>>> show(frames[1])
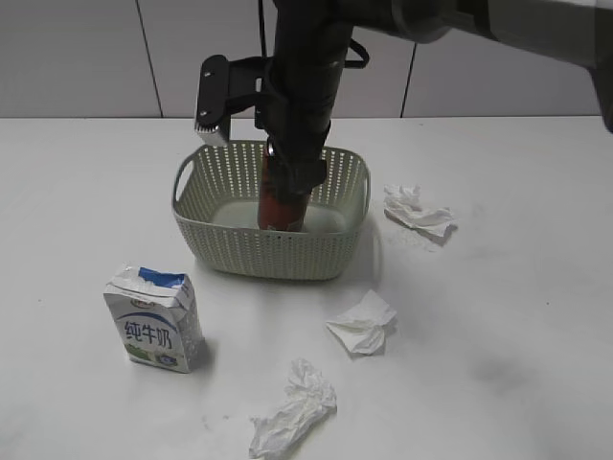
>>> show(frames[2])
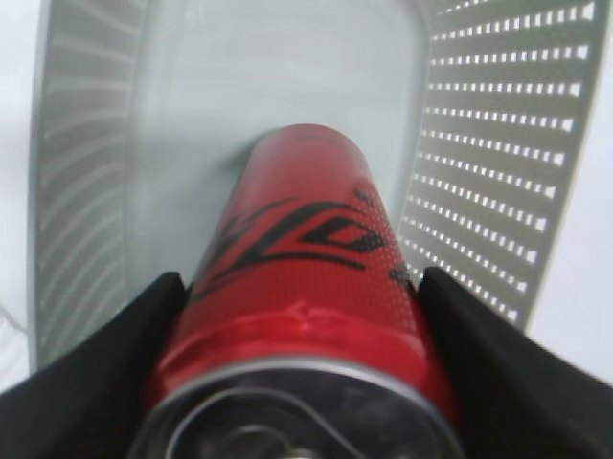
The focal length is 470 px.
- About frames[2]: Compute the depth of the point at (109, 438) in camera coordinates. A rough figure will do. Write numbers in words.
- Seven centimetres.
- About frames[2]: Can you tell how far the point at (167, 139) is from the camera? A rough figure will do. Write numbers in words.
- Twenty centimetres.
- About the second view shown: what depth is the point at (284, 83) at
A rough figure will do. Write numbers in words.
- Nineteen centimetres.
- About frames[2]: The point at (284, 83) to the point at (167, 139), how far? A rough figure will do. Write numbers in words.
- Five centimetres.
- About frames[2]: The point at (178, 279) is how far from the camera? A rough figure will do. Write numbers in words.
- Eleven centimetres.
